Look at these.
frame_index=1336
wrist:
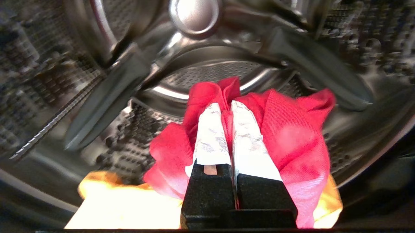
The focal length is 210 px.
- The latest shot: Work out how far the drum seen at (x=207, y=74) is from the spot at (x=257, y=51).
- 5.9 inches
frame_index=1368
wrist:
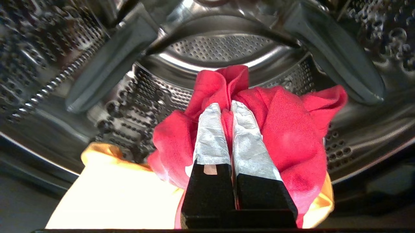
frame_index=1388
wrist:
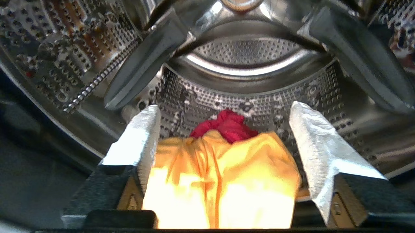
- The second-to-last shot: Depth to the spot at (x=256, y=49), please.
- 21.9 inches
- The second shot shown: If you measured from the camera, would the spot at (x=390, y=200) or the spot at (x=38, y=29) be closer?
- The spot at (x=390, y=200)
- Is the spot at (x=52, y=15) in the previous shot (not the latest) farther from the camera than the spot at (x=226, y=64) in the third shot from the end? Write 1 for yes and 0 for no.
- 0
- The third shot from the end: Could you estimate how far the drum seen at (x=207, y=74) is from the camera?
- 23.6 inches
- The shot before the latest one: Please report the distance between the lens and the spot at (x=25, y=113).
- 12.7 inches
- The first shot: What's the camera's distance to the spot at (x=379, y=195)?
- 6.9 inches
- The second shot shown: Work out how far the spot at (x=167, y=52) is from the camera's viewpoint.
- 22.9 inches
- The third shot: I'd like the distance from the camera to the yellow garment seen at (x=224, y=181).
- 10.6 inches
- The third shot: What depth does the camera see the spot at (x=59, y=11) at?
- 13.6 inches
